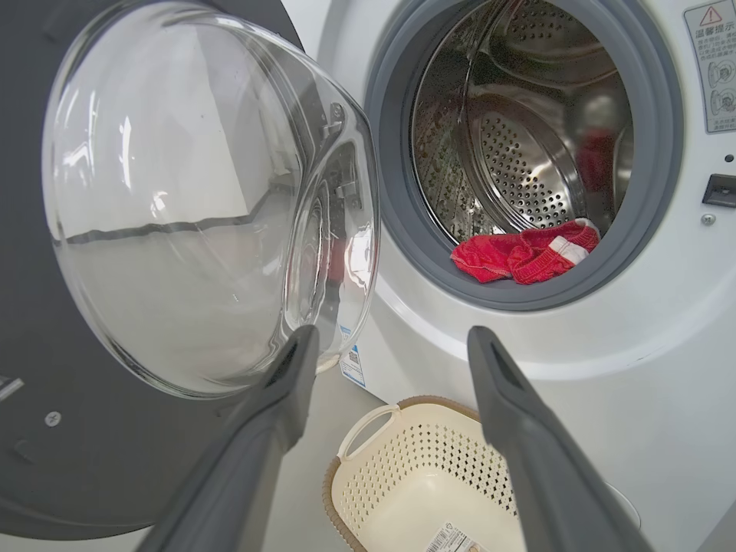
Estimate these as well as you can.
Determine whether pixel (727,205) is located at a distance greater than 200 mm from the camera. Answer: yep
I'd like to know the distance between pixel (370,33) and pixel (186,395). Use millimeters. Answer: about 407 mm
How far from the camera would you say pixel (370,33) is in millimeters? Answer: about 426 mm
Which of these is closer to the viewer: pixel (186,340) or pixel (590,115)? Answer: pixel (186,340)
